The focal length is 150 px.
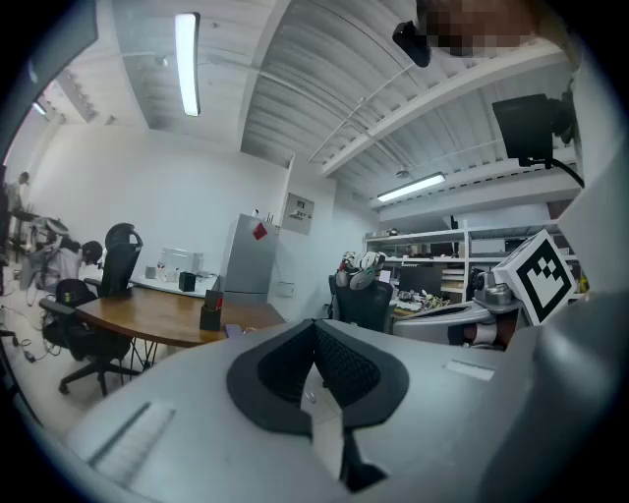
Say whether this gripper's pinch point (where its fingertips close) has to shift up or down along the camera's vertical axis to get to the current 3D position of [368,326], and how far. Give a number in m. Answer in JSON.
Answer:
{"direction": "down", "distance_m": 0.581}

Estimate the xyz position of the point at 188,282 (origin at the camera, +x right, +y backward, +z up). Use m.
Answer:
(-0.848, -0.817, -0.225)

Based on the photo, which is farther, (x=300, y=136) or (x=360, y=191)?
(x=360, y=191)

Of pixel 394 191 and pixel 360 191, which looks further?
pixel 360 191

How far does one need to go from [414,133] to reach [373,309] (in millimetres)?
2238

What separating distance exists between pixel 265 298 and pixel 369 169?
2713 mm

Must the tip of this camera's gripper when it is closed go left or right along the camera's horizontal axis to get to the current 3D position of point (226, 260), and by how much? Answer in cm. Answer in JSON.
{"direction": "left", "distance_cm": 97.5}

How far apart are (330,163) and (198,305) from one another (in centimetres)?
259.1

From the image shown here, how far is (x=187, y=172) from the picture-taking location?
5.170 feet

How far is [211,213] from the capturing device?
1.783 metres

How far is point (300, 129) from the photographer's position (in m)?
1.780

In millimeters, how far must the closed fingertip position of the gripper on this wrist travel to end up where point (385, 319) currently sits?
1220

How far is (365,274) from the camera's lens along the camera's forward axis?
100.9 centimetres

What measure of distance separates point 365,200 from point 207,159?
331.0 cm

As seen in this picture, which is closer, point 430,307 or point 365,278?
point 365,278

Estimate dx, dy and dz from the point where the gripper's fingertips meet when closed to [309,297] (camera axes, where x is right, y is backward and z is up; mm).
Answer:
(-83, -2267, -737)

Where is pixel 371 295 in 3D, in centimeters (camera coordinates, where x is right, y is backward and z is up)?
(43.8, -106.7, -35.2)

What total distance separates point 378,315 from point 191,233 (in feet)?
7.640

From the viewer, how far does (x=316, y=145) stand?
209.0 centimetres

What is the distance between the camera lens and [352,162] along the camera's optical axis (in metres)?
2.352

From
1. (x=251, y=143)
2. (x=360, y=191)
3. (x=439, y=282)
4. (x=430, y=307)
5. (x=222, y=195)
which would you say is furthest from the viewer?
(x=360, y=191)

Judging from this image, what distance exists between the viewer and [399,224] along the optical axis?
3.534 m

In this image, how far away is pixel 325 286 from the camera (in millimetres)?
2570

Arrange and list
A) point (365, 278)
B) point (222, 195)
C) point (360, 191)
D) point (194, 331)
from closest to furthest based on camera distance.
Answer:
1. point (194, 331)
2. point (365, 278)
3. point (222, 195)
4. point (360, 191)

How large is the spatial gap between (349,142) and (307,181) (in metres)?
0.920

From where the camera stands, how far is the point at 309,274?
2385 millimetres

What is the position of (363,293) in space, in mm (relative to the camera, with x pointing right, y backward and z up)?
(385, -1098, -343)
